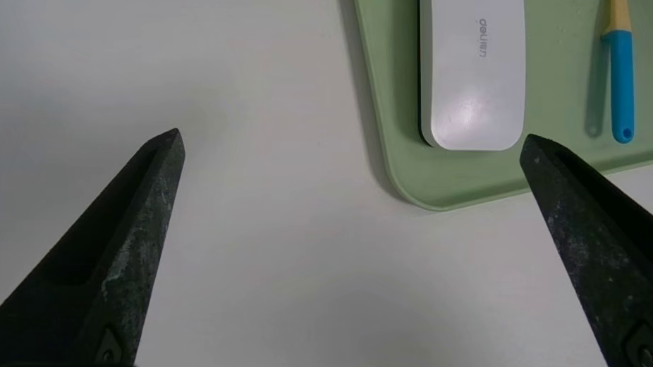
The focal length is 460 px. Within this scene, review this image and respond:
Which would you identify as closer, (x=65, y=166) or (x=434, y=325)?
(x=65, y=166)

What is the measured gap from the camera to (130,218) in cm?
8.8

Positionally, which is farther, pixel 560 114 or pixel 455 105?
pixel 560 114

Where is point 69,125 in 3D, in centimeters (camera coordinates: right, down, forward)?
(-14.3, -3.2, 24.6)

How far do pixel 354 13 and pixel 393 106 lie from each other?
0.207 feet

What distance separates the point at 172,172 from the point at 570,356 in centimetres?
30.8

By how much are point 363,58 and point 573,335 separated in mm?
233

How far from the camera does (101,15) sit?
24.9cm

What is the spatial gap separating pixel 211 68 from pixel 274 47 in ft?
0.13

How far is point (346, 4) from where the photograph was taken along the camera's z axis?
278 millimetres

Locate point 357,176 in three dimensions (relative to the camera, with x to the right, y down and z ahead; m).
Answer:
(0.019, -0.005, 0.281)

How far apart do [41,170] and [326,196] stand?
160 mm

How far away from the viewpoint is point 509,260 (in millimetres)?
302

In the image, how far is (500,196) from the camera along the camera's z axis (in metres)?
0.29

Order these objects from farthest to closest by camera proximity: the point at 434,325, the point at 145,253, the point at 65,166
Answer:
the point at 434,325 > the point at 65,166 > the point at 145,253

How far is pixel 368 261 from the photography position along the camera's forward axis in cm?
28.3

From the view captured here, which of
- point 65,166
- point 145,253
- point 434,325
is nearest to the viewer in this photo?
point 145,253

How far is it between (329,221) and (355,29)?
0.12m

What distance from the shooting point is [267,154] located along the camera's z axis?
0.883 ft

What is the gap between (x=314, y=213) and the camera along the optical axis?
275mm

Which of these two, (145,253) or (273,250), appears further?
(273,250)

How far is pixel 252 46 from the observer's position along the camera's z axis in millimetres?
266

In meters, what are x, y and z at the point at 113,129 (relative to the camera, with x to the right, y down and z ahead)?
(-0.120, -0.031, 0.251)
